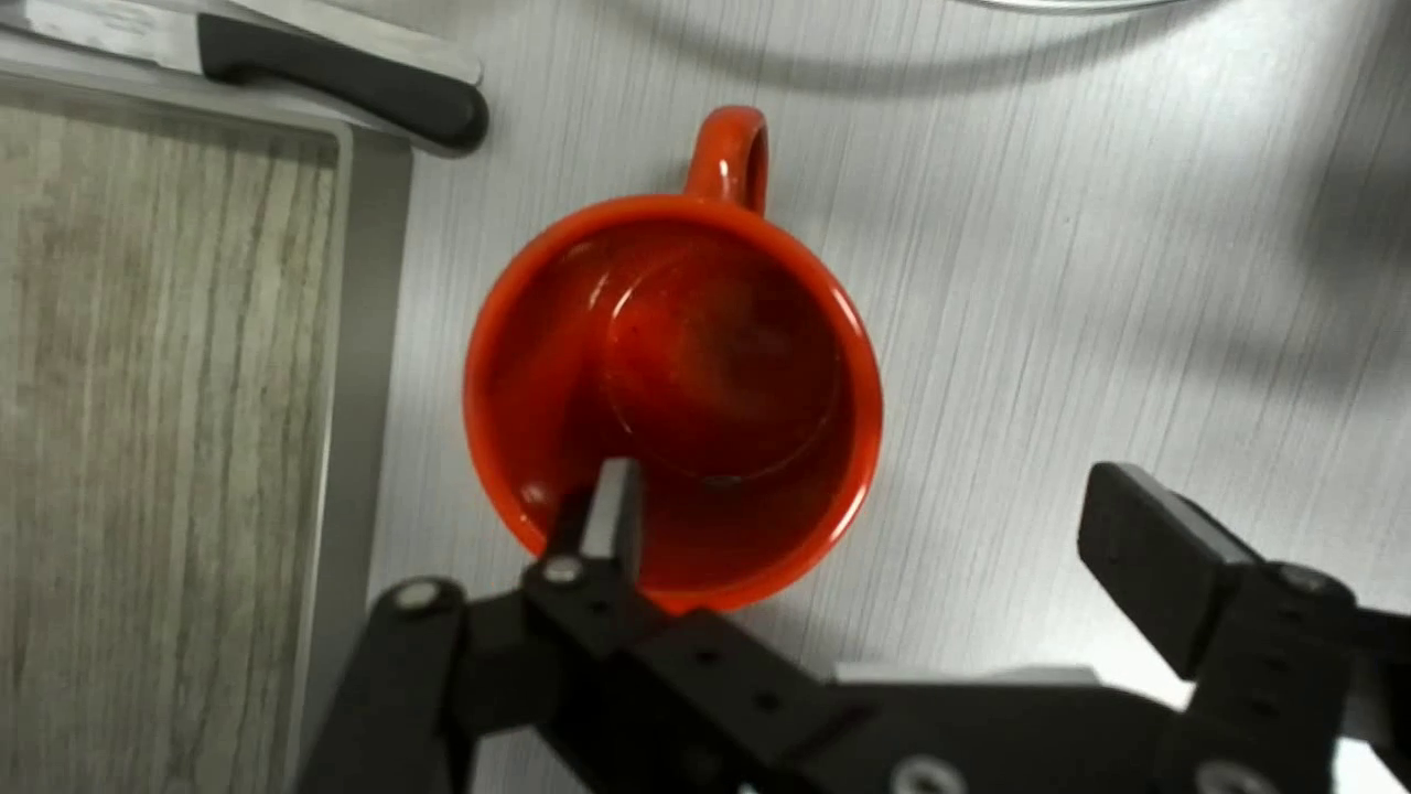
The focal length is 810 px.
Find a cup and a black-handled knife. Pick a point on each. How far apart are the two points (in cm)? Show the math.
Cup: at (682, 364), depth ≈ 23.3 cm
Black-handled knife: at (342, 83), depth ≈ 25.1 cm
Offset across the image ≈ 13.8 cm
Depth offset = 25.1 - 23.3 = 1.8 cm
Distance = √(offset across the image² + depth offset²) = √(13.8² + 1.8²) = 13.9 cm
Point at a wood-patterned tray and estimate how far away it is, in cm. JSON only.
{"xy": [369, 332], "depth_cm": 26.1}
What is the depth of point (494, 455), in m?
0.18
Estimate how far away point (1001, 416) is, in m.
0.23
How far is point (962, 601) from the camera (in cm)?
24.4
